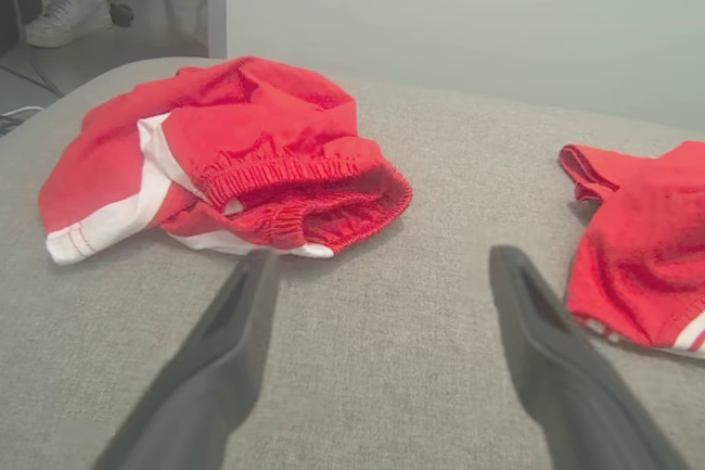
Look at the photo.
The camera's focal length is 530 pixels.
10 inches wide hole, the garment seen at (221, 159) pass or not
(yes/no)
Yes.
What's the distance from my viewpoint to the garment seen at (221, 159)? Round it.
0.27 meters.
